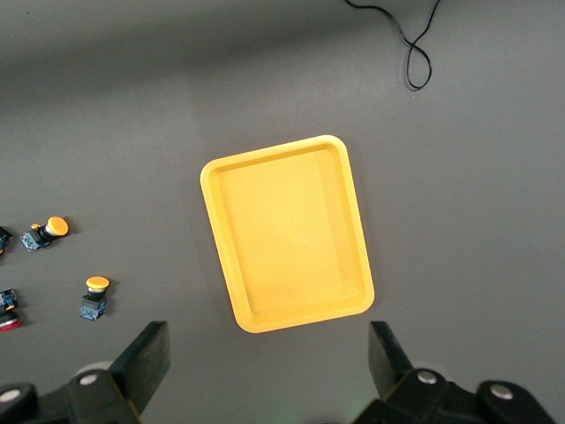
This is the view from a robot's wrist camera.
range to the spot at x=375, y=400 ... 9 cm
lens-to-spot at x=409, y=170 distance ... 62 cm
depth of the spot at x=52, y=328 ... 70 cm
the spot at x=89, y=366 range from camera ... 71 cm
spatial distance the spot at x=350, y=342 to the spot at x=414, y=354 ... 13 cm
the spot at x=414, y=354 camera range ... 68 cm
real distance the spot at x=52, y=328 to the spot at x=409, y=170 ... 78 cm
